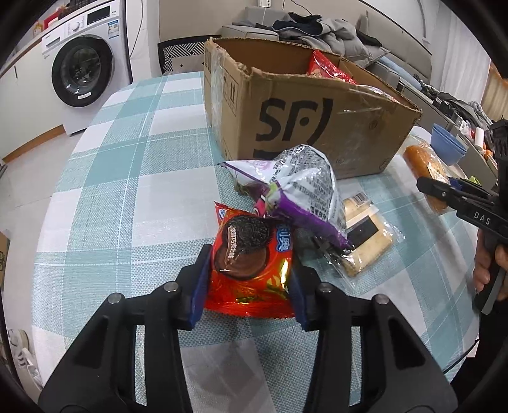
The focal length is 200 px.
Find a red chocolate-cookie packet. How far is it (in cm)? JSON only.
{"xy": [253, 248], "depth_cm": 9.9}
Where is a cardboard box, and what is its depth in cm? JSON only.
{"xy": [263, 106], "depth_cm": 12.7}
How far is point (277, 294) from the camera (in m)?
0.091
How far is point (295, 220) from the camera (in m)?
0.098
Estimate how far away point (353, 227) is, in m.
0.174
